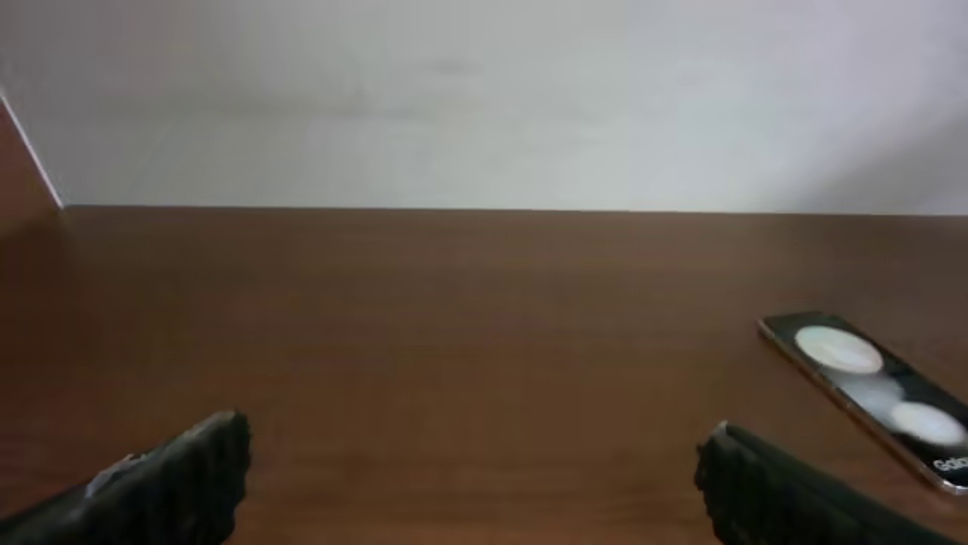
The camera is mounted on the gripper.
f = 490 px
Tell me the distance from the viewpoint to the phone at (912, 415). I need it in cm. Tell me briefly.
Roughly 31.5 cm from the viewpoint.
Measure the sideways offset of the phone at (912, 415) from the jaws. I need it in cm. Tell me briefly.
About 27.8 cm to the right.
